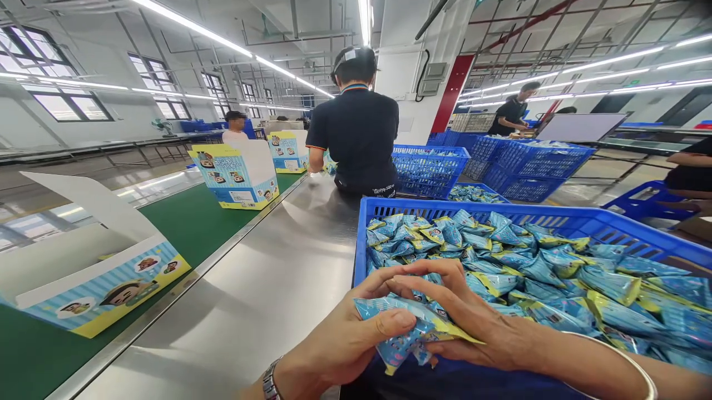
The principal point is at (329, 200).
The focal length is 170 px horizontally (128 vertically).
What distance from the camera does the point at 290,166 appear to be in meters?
1.228

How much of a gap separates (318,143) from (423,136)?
6.341ft

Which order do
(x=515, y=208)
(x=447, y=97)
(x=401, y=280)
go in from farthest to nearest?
(x=447, y=97)
(x=515, y=208)
(x=401, y=280)

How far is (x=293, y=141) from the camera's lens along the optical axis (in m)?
1.112

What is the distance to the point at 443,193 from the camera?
123.2cm

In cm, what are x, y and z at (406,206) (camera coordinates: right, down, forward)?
(25.2, 2.8, 56.6)

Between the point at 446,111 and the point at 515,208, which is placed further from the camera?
the point at 446,111

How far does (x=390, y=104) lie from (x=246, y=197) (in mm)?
809

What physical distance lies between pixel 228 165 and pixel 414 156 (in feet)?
3.591

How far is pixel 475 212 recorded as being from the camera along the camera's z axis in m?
0.541

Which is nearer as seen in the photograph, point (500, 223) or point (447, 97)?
point (500, 223)

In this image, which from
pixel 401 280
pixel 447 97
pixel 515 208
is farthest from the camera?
pixel 447 97

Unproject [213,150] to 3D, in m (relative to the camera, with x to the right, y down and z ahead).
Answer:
(-0.418, -0.237, 0.629)

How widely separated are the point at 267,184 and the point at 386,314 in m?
0.774

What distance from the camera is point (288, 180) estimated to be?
4.235 ft

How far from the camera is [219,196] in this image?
772 mm

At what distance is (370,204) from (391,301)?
0.423m

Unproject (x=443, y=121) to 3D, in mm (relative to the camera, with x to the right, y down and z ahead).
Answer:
(1363, -1247, 2069)

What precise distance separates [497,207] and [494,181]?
7.688 feet

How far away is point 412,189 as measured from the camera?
1.290 m

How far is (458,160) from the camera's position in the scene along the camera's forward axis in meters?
1.070

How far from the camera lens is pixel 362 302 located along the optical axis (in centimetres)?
17.6
